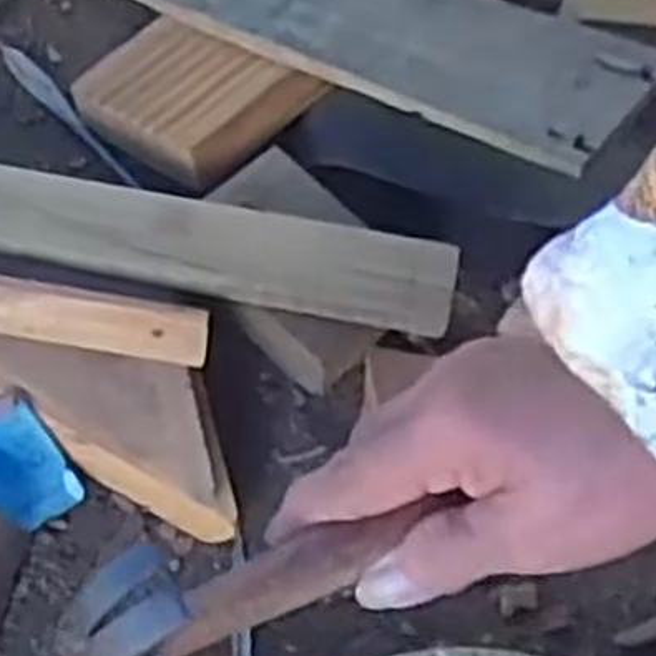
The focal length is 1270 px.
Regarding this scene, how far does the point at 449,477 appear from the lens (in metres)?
0.376

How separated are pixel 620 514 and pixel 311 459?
22.6cm

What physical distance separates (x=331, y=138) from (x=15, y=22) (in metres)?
0.201

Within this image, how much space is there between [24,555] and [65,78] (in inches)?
10.59

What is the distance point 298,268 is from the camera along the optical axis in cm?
55.8

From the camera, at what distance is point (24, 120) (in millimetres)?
652

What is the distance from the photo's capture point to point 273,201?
599mm

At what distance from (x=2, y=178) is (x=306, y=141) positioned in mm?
150

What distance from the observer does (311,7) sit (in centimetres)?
64.1

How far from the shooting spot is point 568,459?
363 mm

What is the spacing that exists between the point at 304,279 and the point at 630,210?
267 millimetres

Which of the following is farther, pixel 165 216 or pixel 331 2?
pixel 331 2

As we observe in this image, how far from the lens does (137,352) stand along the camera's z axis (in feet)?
1.789

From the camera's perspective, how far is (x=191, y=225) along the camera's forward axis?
1.847ft

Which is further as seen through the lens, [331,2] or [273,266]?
[331,2]

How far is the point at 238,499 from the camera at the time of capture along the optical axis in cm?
55.0

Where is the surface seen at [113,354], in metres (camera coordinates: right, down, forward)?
(-0.093, 0.012, 0.546)

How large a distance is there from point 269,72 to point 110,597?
1.145ft

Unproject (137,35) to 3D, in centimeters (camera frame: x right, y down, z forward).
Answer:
(-10.1, -15.4, 66.3)

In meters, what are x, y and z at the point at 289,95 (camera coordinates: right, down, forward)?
(-0.019, -0.113, 0.625)
